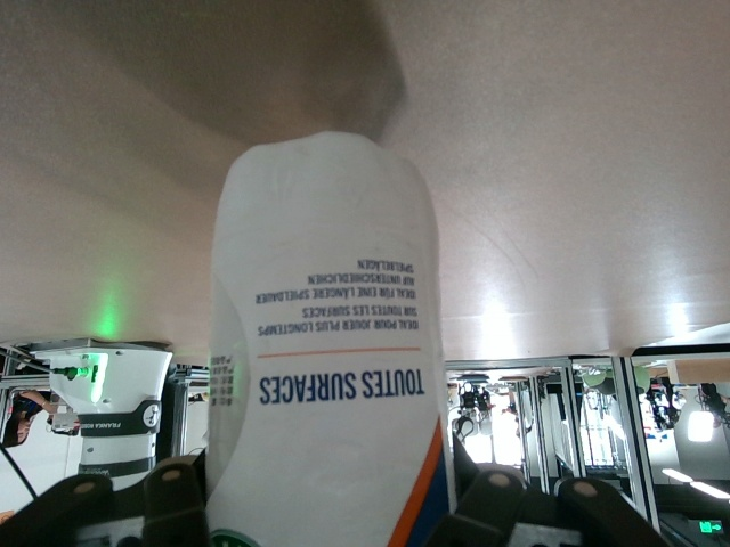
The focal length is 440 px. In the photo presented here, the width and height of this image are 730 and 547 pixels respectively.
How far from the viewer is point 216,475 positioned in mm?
103

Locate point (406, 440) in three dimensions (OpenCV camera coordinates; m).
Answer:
(0.009, 0.038, 0.103)

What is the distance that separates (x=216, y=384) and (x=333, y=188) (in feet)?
0.191

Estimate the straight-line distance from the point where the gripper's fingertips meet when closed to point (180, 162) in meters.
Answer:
0.128

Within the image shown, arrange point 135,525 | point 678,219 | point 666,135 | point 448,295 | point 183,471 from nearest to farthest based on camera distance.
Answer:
point 135,525 → point 183,471 → point 666,135 → point 678,219 → point 448,295

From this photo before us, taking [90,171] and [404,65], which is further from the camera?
[90,171]

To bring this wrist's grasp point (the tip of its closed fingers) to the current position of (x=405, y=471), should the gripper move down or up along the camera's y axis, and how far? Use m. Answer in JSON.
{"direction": "up", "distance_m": 0.018}

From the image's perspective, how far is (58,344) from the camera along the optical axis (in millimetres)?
695

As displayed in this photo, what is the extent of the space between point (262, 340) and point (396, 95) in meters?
0.089

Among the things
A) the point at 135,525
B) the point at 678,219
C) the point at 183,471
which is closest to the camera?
the point at 135,525

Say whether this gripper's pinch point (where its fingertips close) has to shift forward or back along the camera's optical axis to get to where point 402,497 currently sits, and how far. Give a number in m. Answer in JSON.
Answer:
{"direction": "back", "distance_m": 0.066}

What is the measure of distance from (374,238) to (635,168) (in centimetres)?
14.5

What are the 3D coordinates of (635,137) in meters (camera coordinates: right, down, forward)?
(0.103, -0.055, 0.169)

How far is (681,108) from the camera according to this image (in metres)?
0.153

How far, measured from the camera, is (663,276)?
0.383 meters

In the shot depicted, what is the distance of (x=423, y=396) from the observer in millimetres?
110

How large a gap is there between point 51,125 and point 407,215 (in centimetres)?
12.9

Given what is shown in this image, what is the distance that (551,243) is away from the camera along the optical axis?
0.289 meters

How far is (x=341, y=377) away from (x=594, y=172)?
159 mm

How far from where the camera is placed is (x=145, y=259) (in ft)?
0.979

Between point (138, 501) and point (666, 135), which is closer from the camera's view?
point (138, 501)

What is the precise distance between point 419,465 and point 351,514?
0.019 m

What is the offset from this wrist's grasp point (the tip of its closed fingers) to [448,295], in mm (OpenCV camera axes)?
(89, -45, 268)

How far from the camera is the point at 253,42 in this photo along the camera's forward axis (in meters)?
0.119

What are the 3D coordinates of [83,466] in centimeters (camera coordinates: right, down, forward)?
(-44.3, 29.3, 68.2)

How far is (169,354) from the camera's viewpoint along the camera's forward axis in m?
0.791

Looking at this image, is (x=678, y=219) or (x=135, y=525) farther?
(x=678, y=219)
